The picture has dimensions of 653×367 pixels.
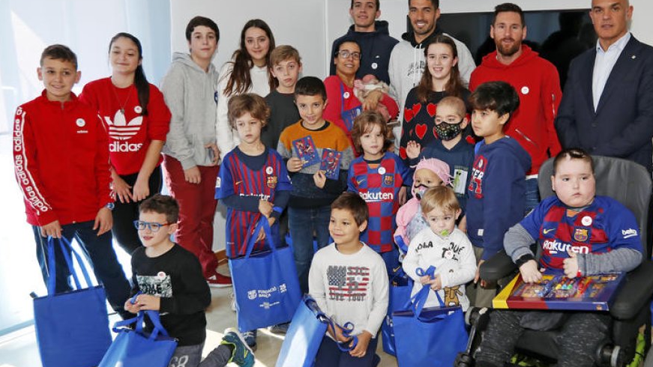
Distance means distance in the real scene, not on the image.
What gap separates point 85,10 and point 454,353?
2.68m

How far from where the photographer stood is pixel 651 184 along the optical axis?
2.33 metres

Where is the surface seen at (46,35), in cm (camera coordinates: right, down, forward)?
(-148, -78, 346)

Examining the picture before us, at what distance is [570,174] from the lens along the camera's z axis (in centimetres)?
228

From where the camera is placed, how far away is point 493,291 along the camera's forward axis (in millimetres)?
2722

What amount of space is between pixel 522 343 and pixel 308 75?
3263 millimetres

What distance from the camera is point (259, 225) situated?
307 cm

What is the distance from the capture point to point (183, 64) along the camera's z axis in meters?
3.63

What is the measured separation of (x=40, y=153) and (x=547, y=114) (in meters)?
2.45

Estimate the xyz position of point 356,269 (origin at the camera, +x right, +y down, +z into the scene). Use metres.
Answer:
(0.13, 0.37, 2.78)

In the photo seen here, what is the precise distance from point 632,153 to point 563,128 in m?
0.35

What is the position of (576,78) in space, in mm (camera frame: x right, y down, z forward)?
(1249, -527, 3123)

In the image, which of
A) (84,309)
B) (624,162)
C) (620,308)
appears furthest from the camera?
(84,309)

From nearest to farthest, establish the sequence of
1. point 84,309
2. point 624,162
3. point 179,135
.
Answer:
1. point 624,162
2. point 84,309
3. point 179,135

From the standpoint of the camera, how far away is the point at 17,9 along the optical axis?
335 cm

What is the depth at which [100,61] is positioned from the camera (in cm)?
369

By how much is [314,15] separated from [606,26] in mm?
2475

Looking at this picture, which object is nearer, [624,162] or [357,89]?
[624,162]

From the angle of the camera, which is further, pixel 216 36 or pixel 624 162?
pixel 216 36

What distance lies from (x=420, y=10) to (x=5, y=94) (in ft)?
7.25

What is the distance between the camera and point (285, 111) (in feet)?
11.3

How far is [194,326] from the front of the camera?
109 inches

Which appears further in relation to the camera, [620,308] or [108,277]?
[108,277]
